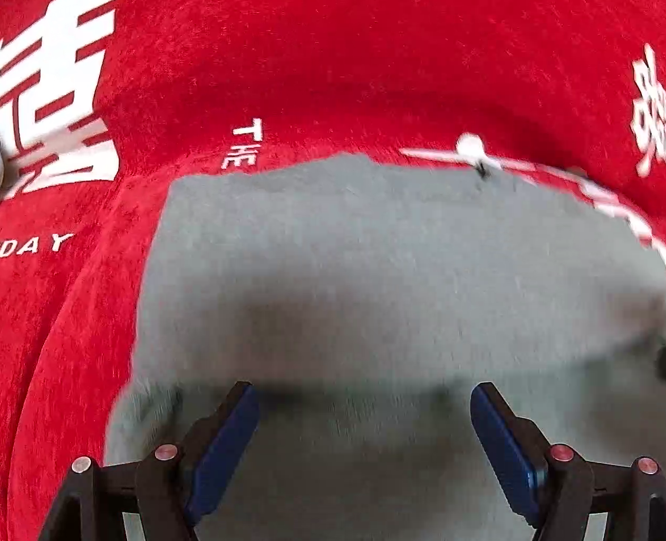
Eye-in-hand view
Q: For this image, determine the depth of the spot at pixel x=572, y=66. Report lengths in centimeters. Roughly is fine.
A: Looks like 23cm.
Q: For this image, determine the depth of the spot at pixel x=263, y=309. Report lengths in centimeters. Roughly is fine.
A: Looks like 16cm.
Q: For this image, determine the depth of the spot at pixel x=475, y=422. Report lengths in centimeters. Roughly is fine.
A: Looks like 10cm.
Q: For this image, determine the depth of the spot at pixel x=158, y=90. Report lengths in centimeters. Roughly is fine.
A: Looks like 27cm.
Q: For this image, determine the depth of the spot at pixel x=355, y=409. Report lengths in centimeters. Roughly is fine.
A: Looks like 13cm.
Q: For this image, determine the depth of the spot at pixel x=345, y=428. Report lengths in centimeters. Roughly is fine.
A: Looks like 12cm.
